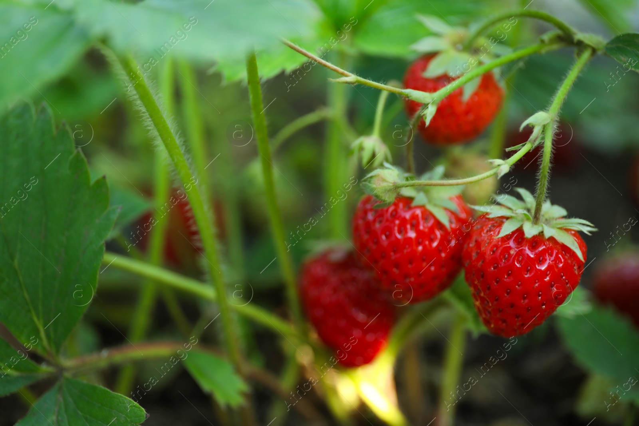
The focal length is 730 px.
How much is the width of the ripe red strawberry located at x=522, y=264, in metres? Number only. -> 0.025
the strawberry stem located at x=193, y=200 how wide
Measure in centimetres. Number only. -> 0.3
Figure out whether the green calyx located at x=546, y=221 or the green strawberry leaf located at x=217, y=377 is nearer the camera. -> green calyx
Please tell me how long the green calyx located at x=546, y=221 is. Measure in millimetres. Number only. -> 26
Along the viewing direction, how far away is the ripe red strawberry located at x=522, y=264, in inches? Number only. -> 6.1
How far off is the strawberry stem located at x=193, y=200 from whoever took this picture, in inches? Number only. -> 6.7
